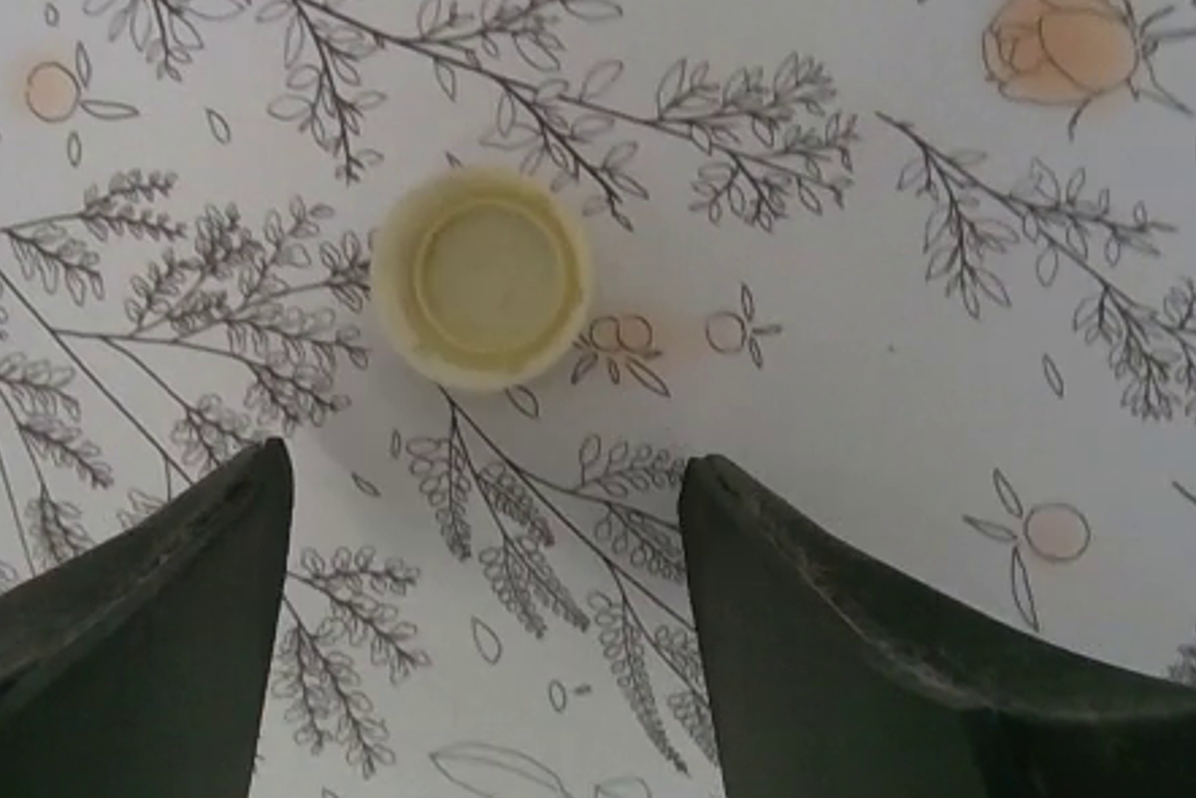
Seen from the camera, the pale yellow bottle cap lies at a depth of 155 millimeters.
The pale yellow bottle cap is roughly 32 millimeters across.
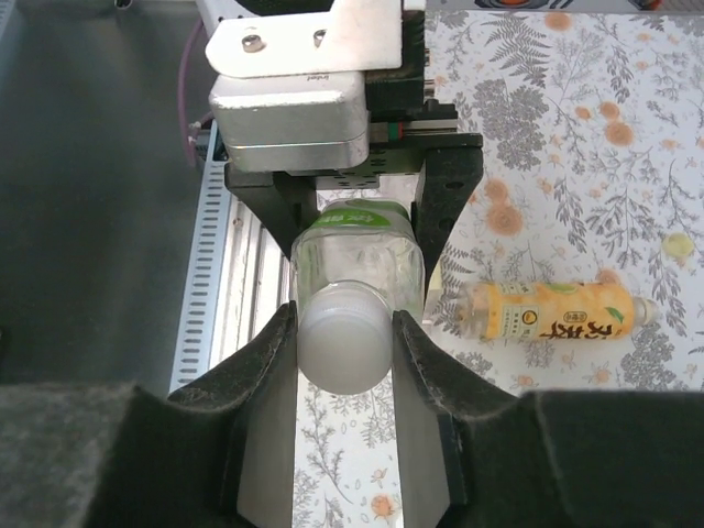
Seen from the camera, the white cap at (345, 341) lies at a depth of 133 millimeters.
The yellow-orange bottle is roughly 57 millimeters across.
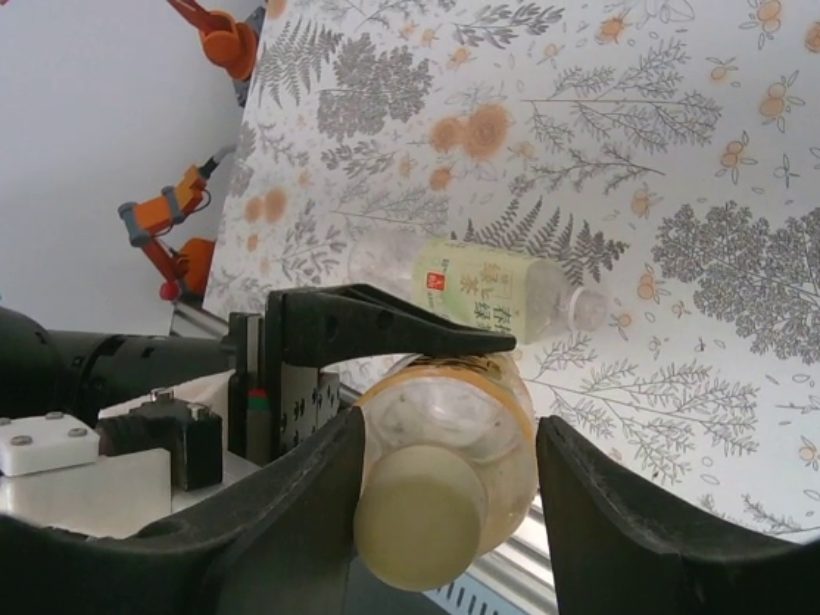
Seen from the camera, the pale green label lies at a depth of 413 millimeters.
The cap at (421, 506) is roughly 28 millimeters across.
